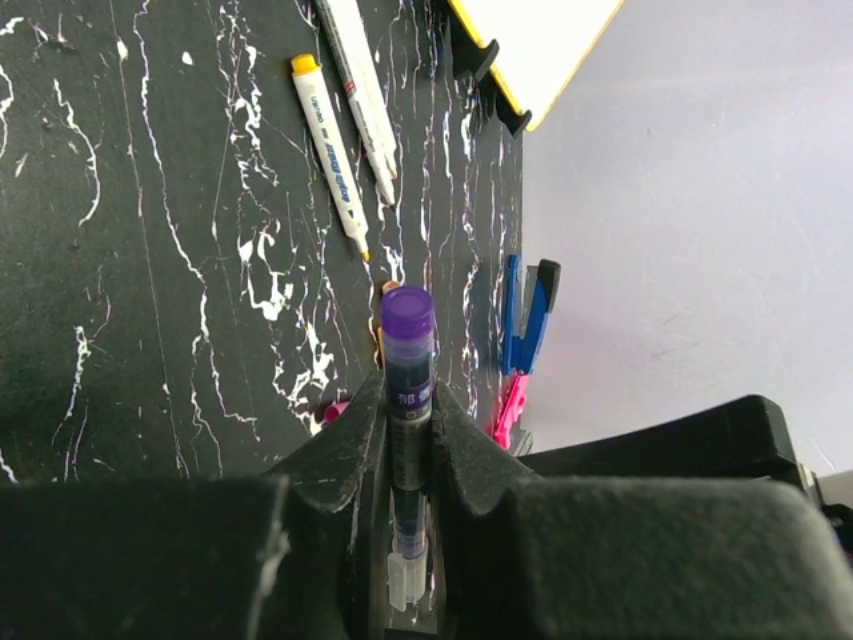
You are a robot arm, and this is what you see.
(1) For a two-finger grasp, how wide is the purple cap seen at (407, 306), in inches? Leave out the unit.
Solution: 0.4
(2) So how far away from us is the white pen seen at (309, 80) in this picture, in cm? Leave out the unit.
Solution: 23.9
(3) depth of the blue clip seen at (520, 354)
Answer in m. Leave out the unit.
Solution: 0.652
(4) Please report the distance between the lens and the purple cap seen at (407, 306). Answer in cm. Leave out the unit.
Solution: 10.5
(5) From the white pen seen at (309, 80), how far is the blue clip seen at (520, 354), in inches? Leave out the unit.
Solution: 18.7
